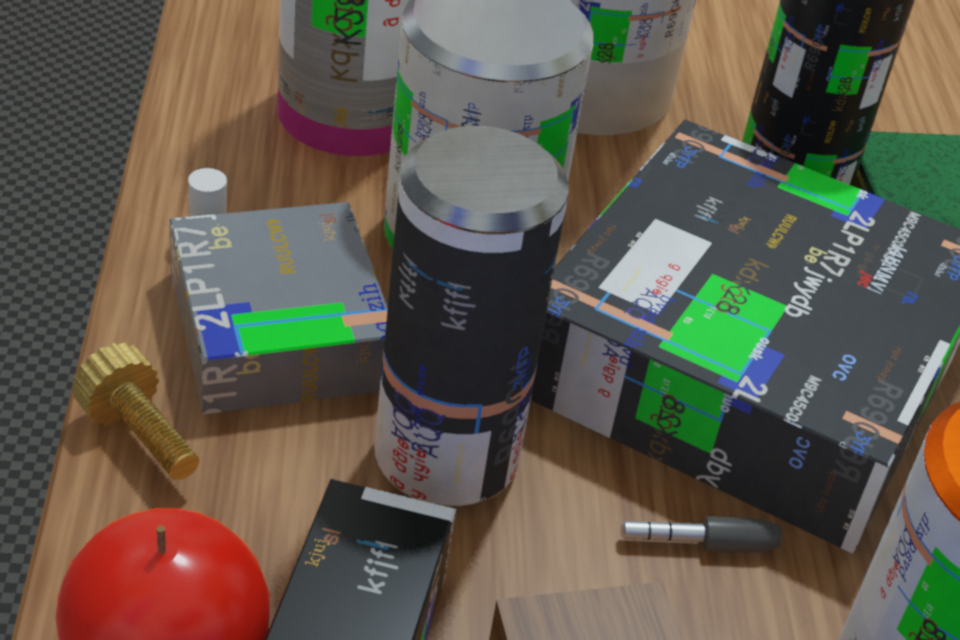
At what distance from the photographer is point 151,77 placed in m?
0.742

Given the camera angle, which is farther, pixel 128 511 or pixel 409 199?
pixel 128 511

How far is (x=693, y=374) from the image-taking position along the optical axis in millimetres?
561

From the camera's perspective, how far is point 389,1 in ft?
2.175

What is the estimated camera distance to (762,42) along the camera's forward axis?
2.706 ft

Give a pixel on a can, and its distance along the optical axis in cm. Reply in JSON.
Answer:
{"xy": [466, 311], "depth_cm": 49.7}

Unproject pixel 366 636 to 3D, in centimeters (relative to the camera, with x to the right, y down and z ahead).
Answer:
(-3.4, 9.5, 47.4)

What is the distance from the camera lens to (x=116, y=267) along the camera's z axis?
2.102ft

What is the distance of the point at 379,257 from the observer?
0.663 metres

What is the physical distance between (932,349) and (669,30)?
0.698ft

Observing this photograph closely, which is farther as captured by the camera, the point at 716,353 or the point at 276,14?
the point at 276,14

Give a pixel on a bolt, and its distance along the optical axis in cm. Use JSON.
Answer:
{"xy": [128, 399], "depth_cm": 56.1}

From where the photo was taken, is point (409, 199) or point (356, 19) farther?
point (356, 19)

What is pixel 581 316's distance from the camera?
0.577m

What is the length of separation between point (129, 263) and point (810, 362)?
0.274 meters

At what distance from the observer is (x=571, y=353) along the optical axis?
0.584 meters

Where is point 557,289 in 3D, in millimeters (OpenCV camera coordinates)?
(29, -11, 587)

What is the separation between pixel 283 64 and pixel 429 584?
0.975 ft

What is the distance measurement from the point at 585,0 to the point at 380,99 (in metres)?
0.101
